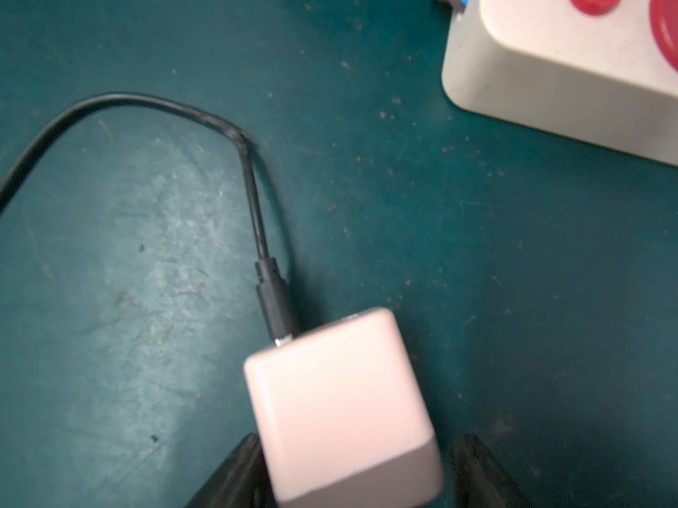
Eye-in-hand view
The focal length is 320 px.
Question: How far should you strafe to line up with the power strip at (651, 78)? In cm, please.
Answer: right by 8.8 cm

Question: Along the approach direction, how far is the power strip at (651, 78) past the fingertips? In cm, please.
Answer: 4.6 cm

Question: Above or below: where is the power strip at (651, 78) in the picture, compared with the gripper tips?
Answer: above

